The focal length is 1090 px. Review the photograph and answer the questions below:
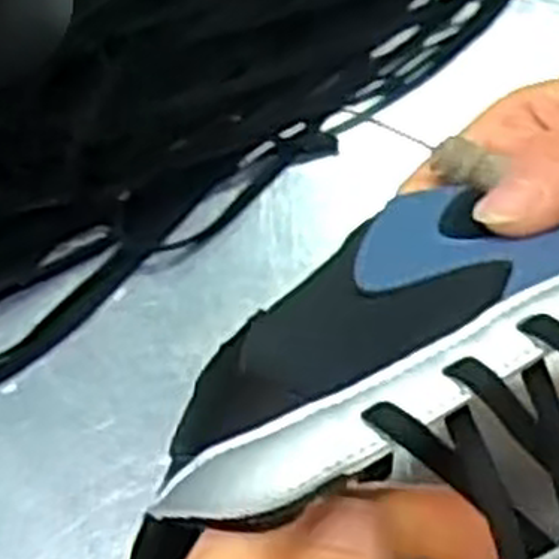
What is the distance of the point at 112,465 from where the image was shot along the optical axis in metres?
0.397

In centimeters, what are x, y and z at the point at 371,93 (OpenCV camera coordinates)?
(3.8, -7.6, 44.5)

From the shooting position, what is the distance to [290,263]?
1.381 feet

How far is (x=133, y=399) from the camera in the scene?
0.406 m

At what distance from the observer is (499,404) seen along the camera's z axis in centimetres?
22.6

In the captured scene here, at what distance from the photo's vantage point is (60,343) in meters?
0.417

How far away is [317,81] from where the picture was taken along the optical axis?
1.445ft

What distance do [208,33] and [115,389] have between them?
14.5 centimetres

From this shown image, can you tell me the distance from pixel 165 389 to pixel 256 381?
168 mm

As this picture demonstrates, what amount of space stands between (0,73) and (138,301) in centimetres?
13.4

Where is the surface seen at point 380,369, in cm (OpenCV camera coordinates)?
(2.2, 1.9, 23.1)

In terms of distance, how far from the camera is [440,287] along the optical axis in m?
0.247

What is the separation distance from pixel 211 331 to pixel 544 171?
18.2 centimetres

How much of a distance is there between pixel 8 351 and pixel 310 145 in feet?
0.456

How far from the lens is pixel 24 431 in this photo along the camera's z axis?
0.407 m

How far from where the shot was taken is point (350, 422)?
223 millimetres

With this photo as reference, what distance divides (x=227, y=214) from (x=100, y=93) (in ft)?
0.224

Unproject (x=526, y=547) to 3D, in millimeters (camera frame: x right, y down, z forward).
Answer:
(50, 55, 221)
